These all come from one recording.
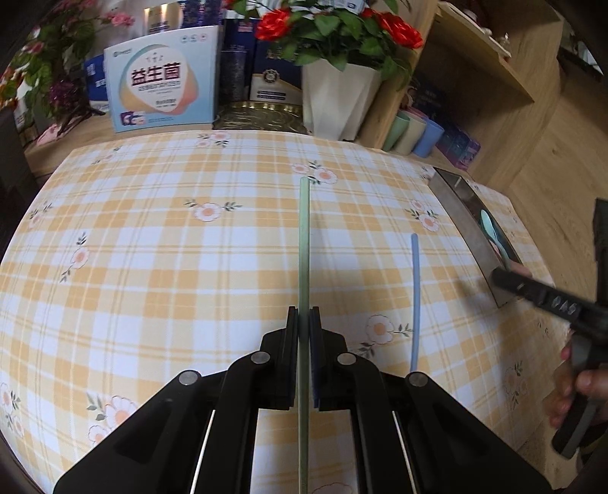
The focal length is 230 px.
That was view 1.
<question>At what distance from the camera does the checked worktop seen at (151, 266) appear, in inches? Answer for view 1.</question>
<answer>7.5 inches</answer>
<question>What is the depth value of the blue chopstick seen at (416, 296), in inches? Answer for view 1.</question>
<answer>9.1 inches</answer>
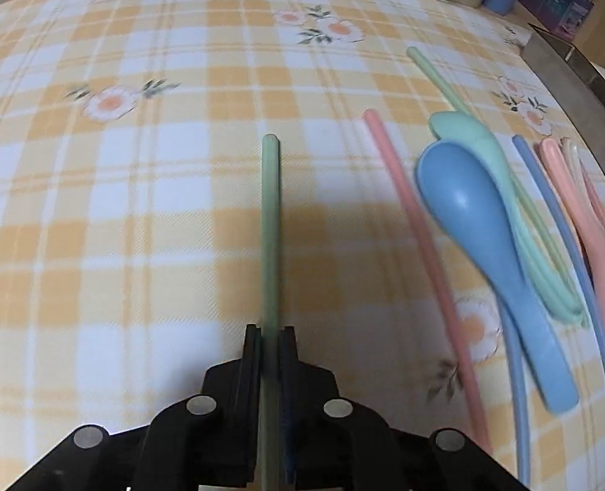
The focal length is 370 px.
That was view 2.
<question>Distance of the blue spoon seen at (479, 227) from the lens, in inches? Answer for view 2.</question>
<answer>6.2 inches</answer>
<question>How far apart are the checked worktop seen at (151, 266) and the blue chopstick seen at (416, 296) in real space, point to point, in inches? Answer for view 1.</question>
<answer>10.8 inches</answer>
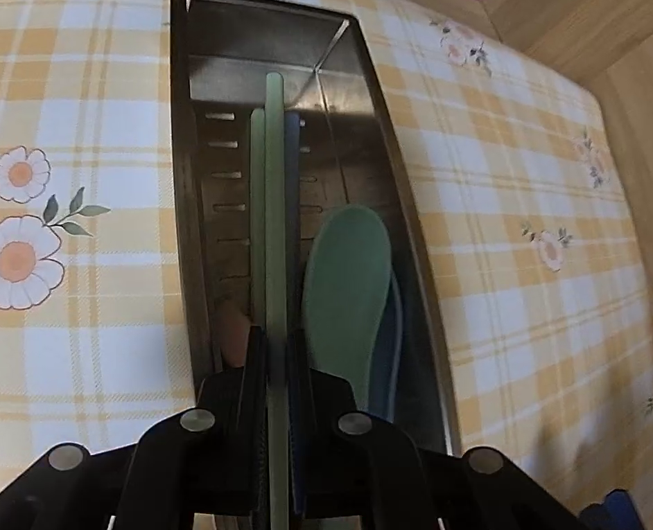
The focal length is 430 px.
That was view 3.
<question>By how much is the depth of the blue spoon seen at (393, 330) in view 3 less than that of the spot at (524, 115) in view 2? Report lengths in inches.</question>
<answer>3.1 inches</answer>
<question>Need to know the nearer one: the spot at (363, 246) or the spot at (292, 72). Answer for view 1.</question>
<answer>The spot at (363, 246)</answer>
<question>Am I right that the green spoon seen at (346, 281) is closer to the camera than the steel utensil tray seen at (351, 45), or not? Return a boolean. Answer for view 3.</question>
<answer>True</answer>
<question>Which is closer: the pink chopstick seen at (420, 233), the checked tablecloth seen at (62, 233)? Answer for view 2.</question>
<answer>The checked tablecloth</answer>
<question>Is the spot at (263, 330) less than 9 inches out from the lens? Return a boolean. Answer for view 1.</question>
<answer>True</answer>
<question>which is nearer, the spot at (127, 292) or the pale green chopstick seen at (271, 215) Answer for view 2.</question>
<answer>The spot at (127, 292)</answer>
